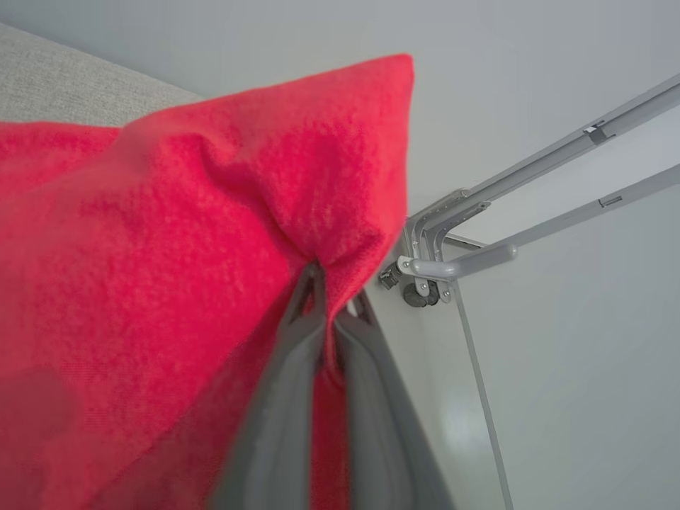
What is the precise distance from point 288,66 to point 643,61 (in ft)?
1.75

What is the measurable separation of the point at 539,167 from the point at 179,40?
0.65 m

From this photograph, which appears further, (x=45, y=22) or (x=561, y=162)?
(x=561, y=162)

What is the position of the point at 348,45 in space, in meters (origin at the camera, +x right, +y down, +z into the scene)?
(0.012, -0.284, 0.464)

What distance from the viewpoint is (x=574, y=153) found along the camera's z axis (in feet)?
2.16

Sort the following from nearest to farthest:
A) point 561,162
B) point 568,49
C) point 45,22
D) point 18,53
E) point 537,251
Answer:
point 18,53, point 45,22, point 568,49, point 561,162, point 537,251

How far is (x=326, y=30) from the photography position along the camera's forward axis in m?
0.44

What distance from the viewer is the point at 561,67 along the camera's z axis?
516mm

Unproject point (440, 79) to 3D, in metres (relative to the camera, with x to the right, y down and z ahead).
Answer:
(0.150, -0.264, 0.520)

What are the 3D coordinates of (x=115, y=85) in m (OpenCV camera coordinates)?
(-0.146, -0.110, 0.216)

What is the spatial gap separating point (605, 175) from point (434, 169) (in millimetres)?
317

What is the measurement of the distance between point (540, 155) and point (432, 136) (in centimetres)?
21.7

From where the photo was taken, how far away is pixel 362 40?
45.9 centimetres

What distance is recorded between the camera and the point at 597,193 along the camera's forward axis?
665 mm

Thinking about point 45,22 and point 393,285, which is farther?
point 393,285

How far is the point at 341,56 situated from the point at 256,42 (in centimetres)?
11.5

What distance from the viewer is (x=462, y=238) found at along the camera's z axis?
90.1cm

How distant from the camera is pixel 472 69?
1.669 ft

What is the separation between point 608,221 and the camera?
64.8 cm

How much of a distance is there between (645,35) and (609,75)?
66 mm

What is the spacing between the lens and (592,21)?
1.491ft

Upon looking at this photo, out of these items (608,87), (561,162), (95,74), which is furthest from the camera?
(561,162)
